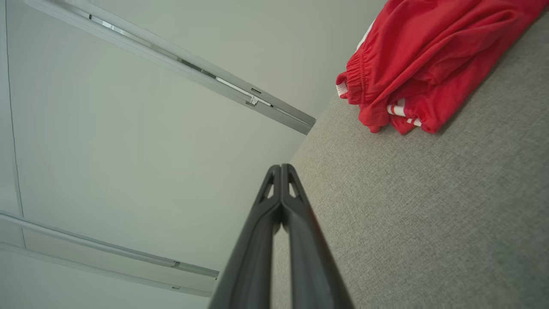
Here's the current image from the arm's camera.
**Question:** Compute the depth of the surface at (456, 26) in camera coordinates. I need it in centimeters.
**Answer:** About 14.4 centimeters from the camera.

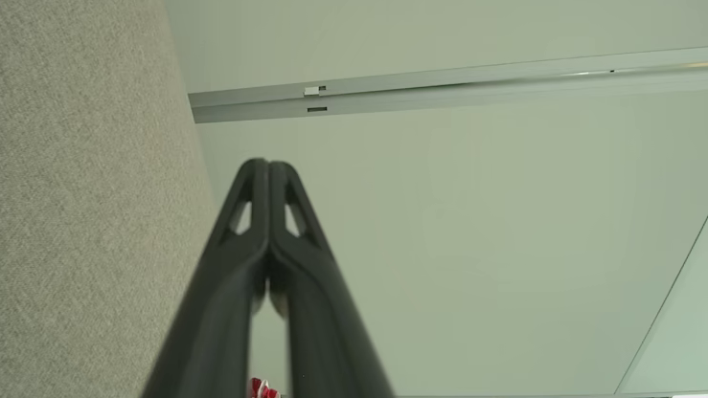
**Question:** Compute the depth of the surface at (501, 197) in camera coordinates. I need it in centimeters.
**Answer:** About 85.8 centimeters from the camera.

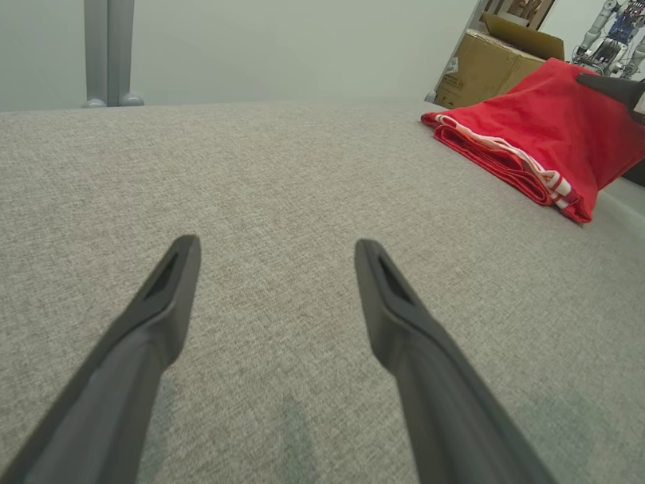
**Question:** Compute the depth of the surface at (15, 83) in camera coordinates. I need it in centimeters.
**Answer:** About 38.9 centimeters from the camera.

